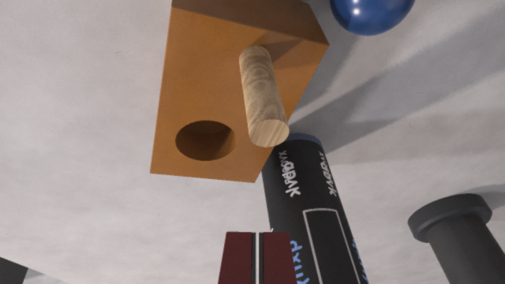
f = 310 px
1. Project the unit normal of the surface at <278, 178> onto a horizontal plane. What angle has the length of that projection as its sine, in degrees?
90
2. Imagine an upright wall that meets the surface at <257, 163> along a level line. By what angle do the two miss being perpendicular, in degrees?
0
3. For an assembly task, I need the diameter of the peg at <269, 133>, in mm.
15
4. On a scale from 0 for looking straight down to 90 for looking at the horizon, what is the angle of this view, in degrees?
49
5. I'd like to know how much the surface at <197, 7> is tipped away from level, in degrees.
90
